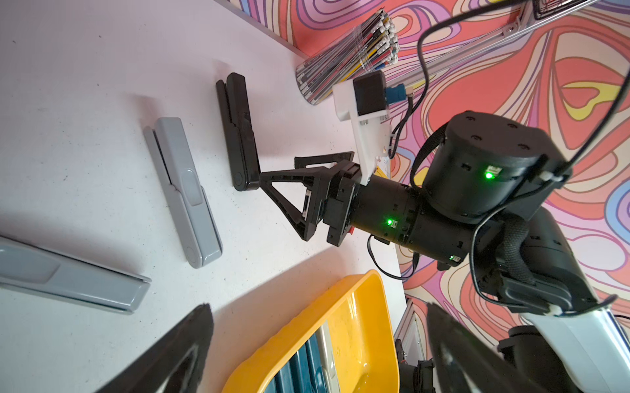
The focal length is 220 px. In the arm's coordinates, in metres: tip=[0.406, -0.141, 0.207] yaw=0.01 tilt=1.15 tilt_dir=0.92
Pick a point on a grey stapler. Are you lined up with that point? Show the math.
Grey stapler: pixel (167, 142)
Going straight down, the gripper lands at: (149, 296)
Gap right in the picture ≈ -0.023 m (measured parallel to the ground, though from here the point appears right of the landing spot)
Gap up in the picture ≈ 0.128 m
Picture right, in the arm's axes = (cos(yaw), sin(yaw)) = (cos(0.01), sin(0.01)) = (1.000, 0.010)
Picture up, in the arm's axes = (-sin(yaw), cos(yaw)) = (-0.010, 1.000)
Move = gap right * picture right + gap up * picture up = -0.023 * (1.000, 0.010) + 0.128 * (-0.010, 1.000) = (-0.024, 0.128) m
Goal = tip + move = (0.406, -0.141) + (-0.024, 0.128) = (0.382, -0.013) m
Length of the move = sqrt((-0.024)^2 + 0.128^2) = 0.130 m
Lined up (within 0.02 m)? 0.130 >= 0.02, so no
